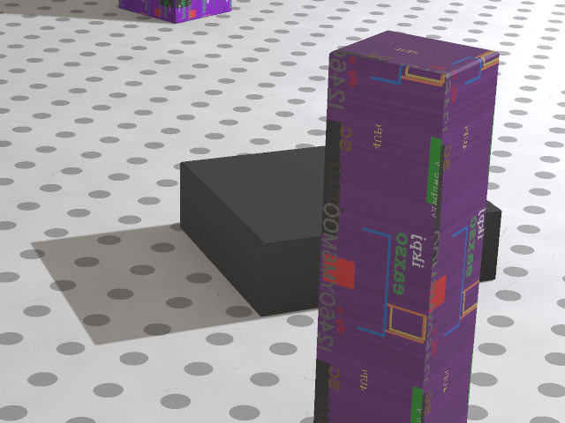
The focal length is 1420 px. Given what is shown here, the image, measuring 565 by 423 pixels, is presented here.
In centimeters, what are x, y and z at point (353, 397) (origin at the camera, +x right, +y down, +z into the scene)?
(2.4, 6.3, 47.5)

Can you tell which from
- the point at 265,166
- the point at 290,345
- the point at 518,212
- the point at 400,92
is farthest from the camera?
the point at 518,212

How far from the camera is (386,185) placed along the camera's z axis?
1.451 feet

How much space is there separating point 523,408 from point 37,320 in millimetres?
237

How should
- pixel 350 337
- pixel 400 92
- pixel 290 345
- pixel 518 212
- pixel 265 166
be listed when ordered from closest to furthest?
pixel 400 92
pixel 350 337
pixel 290 345
pixel 265 166
pixel 518 212

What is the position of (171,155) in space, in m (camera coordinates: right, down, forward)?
(-0.072, -0.036, 0.916)

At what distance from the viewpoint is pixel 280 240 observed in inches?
27.10

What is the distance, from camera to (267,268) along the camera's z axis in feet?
2.267

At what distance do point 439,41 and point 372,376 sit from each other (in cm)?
11.2

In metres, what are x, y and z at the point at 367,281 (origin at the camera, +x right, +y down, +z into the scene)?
(0.027, 0.023, 0.457)

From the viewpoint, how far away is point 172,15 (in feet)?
4.029

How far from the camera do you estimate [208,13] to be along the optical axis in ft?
4.118

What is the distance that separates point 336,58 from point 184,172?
1.157ft

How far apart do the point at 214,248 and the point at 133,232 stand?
0.218 feet

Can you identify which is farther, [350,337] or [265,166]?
[265,166]

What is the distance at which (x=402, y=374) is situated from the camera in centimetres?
46.1

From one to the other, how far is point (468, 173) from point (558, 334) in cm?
26.6

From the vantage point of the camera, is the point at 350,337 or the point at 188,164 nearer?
the point at 350,337

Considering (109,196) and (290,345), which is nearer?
(290,345)

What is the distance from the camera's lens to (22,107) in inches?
39.40

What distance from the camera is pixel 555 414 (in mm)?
619

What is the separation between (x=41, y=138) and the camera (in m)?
0.939

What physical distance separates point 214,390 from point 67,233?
0.196 meters
